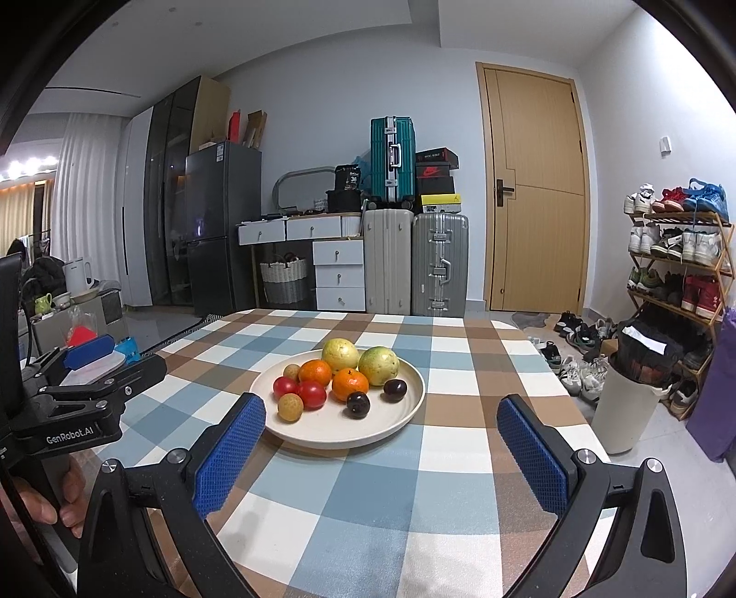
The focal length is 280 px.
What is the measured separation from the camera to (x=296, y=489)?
19.2 centimetres

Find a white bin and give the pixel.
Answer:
(626, 414)

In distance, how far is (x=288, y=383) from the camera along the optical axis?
0.305 m

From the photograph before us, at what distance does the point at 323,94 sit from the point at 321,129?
390 mm

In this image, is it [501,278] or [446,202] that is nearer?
[446,202]

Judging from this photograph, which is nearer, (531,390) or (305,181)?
(531,390)

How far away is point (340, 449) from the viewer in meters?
0.243

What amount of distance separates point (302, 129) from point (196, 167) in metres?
1.000

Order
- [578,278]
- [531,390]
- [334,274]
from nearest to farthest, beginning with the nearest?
1. [531,390]
2. [334,274]
3. [578,278]

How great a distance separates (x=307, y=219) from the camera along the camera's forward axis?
1.802 metres

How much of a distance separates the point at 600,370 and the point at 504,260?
1336 mm

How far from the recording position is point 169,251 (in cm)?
218.5

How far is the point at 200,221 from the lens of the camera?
192.9cm

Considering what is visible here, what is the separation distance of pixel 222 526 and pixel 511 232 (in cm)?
239.8

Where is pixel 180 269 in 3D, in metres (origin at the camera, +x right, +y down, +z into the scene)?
(-1.994, -0.485, 2.245)

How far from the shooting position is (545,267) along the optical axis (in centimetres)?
208.2

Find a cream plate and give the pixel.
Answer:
(405, 414)

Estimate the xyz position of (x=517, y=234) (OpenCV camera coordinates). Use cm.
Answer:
(110.9, -68.6, 204.7)

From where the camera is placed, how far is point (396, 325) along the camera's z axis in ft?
1.915
